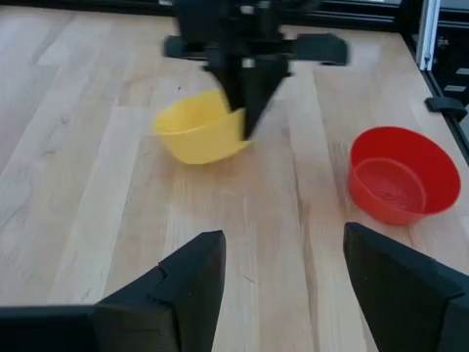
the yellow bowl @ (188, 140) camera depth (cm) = 31
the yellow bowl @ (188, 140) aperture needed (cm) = 9
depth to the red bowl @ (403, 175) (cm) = 39
